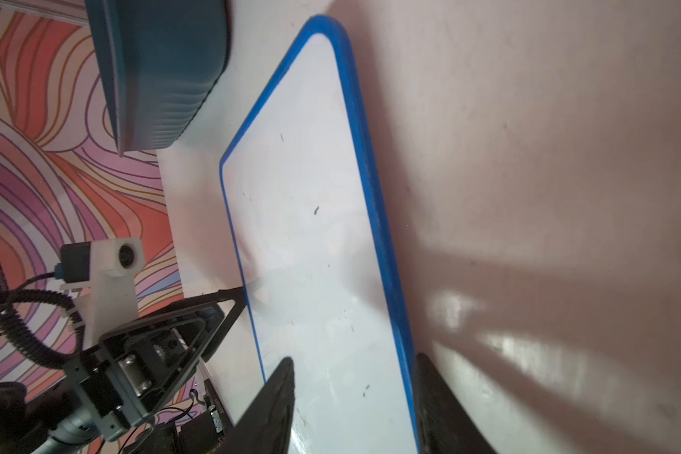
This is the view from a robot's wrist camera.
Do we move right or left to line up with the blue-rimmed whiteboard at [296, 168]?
left
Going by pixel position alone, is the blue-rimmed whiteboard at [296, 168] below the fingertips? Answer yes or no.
no
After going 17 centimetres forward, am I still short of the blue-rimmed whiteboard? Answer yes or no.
no
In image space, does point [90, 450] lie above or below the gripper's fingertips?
below
